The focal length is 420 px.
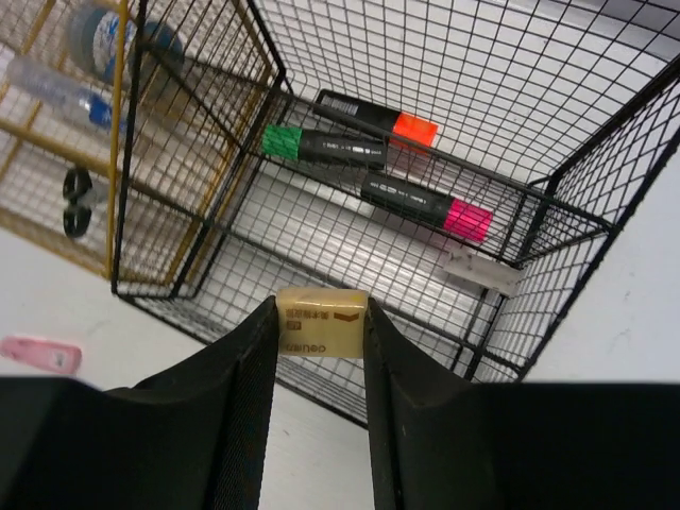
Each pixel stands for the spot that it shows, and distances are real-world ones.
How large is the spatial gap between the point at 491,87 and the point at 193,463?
39.8 centimetres

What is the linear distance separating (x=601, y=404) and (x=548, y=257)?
259 mm

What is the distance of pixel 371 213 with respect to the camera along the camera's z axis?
38.3cm

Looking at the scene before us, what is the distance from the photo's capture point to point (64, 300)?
0.419 m

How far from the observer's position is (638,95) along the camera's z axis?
21.3 cm

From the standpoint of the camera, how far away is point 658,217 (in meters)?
0.353

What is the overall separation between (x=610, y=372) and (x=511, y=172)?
18.7 cm

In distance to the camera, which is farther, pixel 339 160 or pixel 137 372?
pixel 137 372

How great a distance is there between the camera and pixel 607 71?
36.7 centimetres

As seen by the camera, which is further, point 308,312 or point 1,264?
point 1,264

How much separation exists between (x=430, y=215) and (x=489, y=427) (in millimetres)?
301

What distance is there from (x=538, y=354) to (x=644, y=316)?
0.210 m

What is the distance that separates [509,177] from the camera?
362mm

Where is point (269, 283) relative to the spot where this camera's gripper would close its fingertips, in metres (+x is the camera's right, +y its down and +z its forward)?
(-0.060, 0.004, 0.242)

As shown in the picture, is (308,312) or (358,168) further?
(358,168)

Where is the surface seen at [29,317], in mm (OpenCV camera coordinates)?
(-319, 57, 422)

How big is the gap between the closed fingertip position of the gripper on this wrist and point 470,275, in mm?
201

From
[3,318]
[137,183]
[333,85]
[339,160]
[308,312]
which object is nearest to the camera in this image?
[308,312]

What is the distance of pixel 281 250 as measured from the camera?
0.393m

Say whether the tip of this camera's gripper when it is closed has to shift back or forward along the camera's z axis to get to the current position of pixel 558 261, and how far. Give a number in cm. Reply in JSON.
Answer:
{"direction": "forward", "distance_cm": 9.7}

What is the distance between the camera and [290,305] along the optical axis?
0.456ft

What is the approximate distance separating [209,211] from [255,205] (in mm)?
44

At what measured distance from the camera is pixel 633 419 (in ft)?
0.105

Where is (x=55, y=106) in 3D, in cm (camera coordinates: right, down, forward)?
(-26.9, -14.6, 38.8)

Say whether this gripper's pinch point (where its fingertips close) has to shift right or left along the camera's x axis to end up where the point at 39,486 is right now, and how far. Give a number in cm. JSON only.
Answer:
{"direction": "left", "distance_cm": 2.0}

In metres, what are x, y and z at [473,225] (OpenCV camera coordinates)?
(0.104, -0.028, 0.324)

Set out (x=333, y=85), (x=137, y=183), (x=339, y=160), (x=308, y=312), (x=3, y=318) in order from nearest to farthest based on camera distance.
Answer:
(x=308, y=312) < (x=137, y=183) < (x=339, y=160) < (x=333, y=85) < (x=3, y=318)
